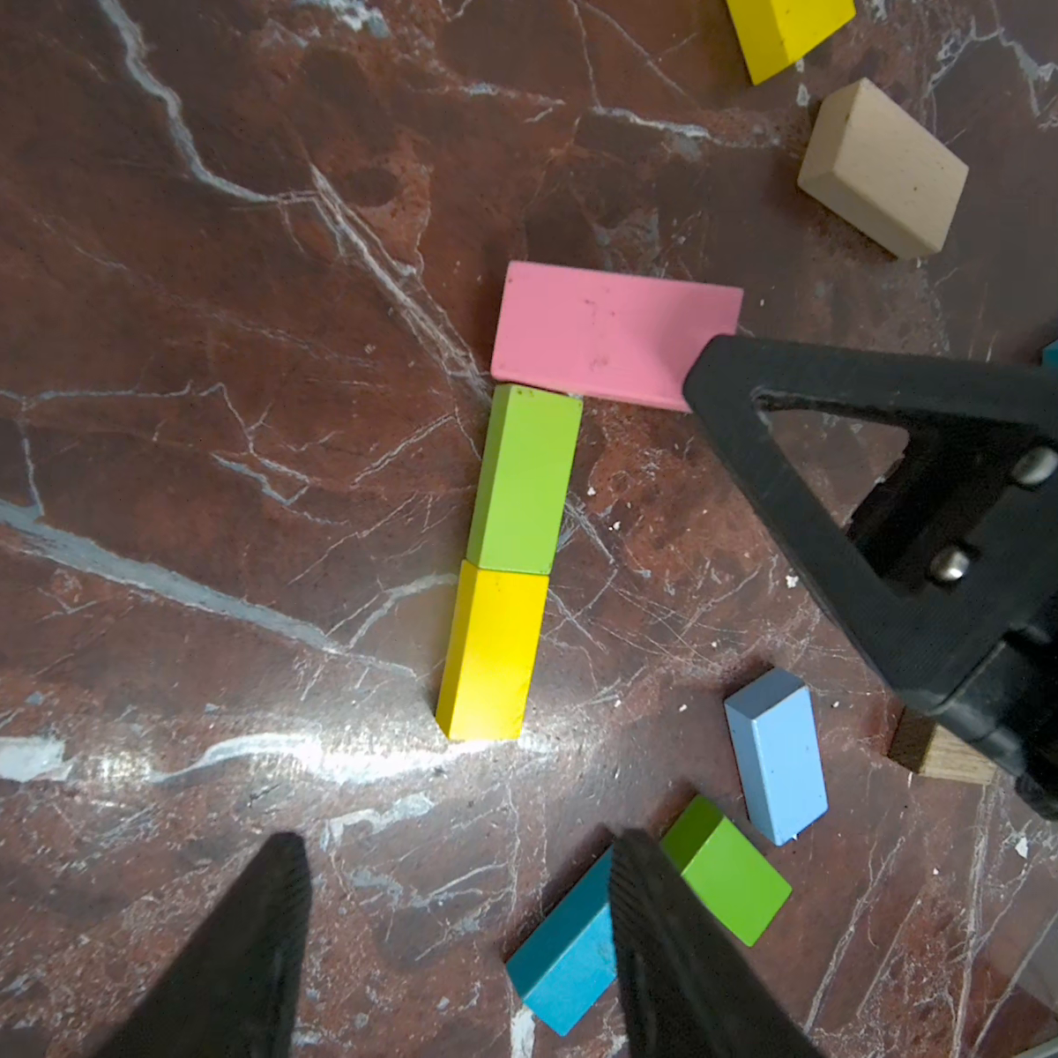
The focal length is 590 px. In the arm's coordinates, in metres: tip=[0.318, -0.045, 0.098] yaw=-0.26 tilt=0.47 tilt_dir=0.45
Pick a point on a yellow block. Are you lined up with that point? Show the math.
Yellow block: pixel (494, 650)
Going straight down, the gripper lands at: (352, 660)
Gap right in the image ≈ 0.040 m
Gap up in the image ≈ 0.002 m
Image right, in the arm's axes = (cos(yaw), sin(yaw)) = (cos(-0.26), sin(-0.26)) = (0.966, -0.257)
Image up, in the arm's axes = (-sin(yaw), cos(yaw)) = (0.257, 0.966)
Move = gap right * image right + gap up * image up = 0.040 * (0.966, -0.257) + 0.002 * (0.257, 0.966) = (0.039, -0.008) m
Goal = tip + move = (0.318, -0.045) + (0.039, -0.008) = (0.357, -0.053) m
Distance to move = sqrt(0.039^2 + (-0.008)^2) = 0.040 m
Lined up (within 0.02 m)? 0.040 >= 0.02, so no
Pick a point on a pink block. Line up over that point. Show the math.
Pink block: pixel (612, 331)
Going straight down, the gripper lands at: (352, 660)
Gap right in the image ≈ 0.064 m
Gap up in the image ≈ 0.087 m
Image right, in the arm's axes = (cos(yaw), sin(yaw)) = (cos(-0.26), sin(-0.26)) = (0.966, -0.257)
Image up, in the arm's axes = (-sin(yaw), cos(yaw)) = (0.257, 0.966)
Move = gap right * image right + gap up * image up = 0.064 * (0.966, -0.257) + 0.087 * (0.257, 0.966) = (0.084, 0.068) m
Goal = tip + move = (0.318, -0.045) + (0.084, 0.068) = (0.402, 0.023) m
Distance to move = sqrt(0.084^2 + 0.068^2) = 0.108 m
Lined up before the move (within 0.02 m)? 0.108 >= 0.02, so no
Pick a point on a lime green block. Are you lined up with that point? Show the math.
Lime green block: pixel (525, 478)
Going straight down, the gripper lands at: (352, 660)
Gap right in the image ≈ 0.049 m
Gap up in the image ≈ 0.050 m
Image right, in the arm's axes = (cos(yaw), sin(yaw)) = (cos(-0.26), sin(-0.26)) = (0.966, -0.257)
Image up, in the arm's axes = (-sin(yaw), cos(yaw)) = (0.257, 0.966)
Move = gap right * image right + gap up * image up = 0.049 * (0.966, -0.257) + 0.050 * (0.257, 0.966) = (0.060, 0.036) m
Goal = tip + move = (0.318, -0.045) + (0.060, 0.036) = (0.378, -0.009) m
Distance to move = sqrt(0.060^2 + 0.036^2) = 0.070 m
Lined up (within 0.02 m)? 0.070 >= 0.02, so no
